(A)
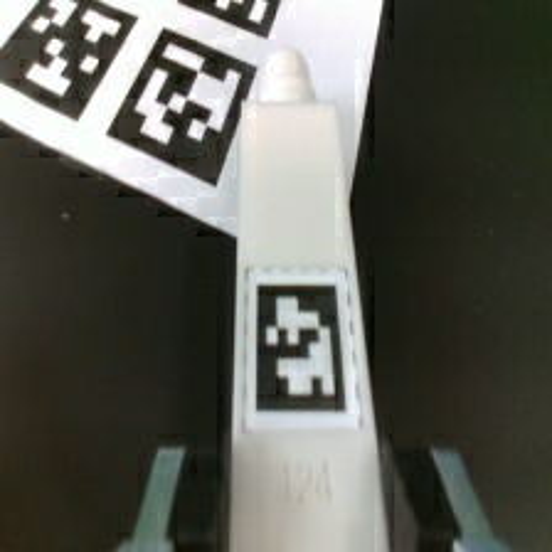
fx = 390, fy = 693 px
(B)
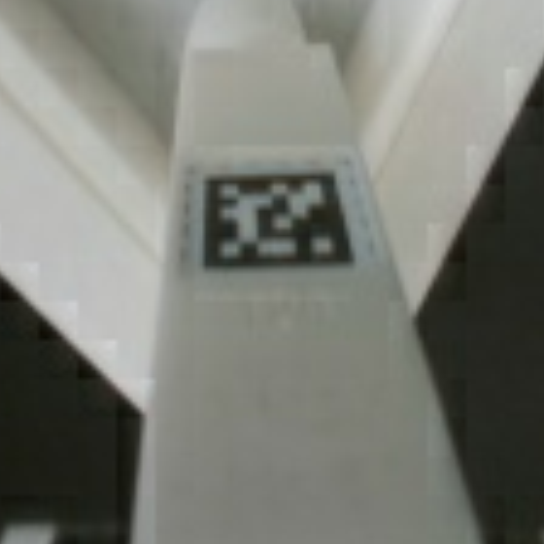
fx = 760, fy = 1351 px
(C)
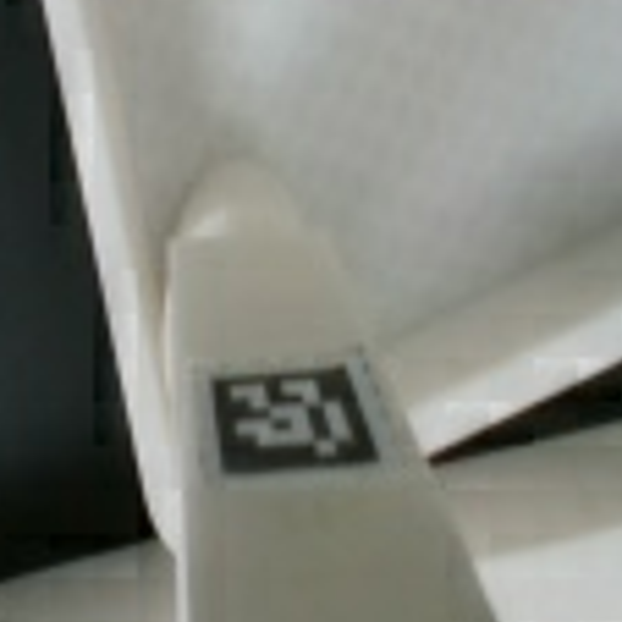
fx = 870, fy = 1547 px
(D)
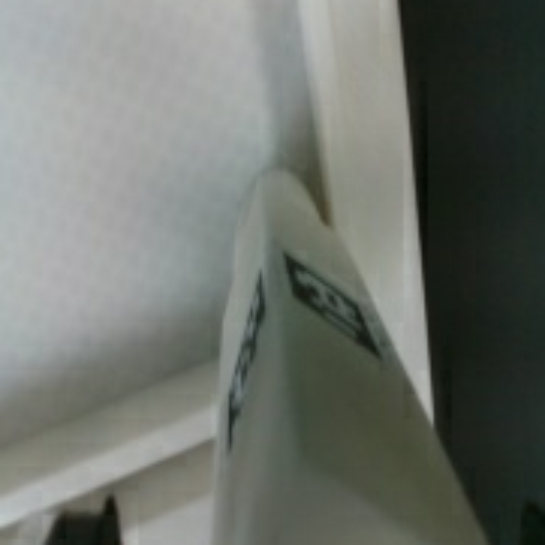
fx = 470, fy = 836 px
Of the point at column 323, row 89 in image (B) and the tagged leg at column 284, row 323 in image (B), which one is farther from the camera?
the point at column 323, row 89 in image (B)
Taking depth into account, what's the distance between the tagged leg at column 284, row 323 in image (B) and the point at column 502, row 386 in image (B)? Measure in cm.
15.8 centimeters
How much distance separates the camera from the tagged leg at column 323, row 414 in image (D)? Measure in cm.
7.1 centimeters
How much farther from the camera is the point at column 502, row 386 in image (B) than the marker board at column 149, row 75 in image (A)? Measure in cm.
6.1 centimeters
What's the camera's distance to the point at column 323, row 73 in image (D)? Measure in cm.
15.0 centimeters
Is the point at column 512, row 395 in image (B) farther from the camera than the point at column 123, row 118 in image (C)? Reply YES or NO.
YES
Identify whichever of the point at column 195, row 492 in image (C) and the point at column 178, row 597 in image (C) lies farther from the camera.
the point at column 178, row 597 in image (C)
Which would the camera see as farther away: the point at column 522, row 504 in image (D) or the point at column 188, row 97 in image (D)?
the point at column 522, row 504 in image (D)
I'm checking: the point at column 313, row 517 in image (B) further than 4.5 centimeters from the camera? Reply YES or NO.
YES
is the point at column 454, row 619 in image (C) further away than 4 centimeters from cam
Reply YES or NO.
YES
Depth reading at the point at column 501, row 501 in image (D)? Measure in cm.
21.2 centimeters
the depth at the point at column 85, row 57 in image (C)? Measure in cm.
16.7 centimeters
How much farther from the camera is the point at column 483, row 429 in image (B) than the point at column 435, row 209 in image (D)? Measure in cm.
4.7 centimeters
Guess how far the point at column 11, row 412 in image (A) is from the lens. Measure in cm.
11.2 centimeters
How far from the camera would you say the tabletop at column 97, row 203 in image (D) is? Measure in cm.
17.9 centimeters
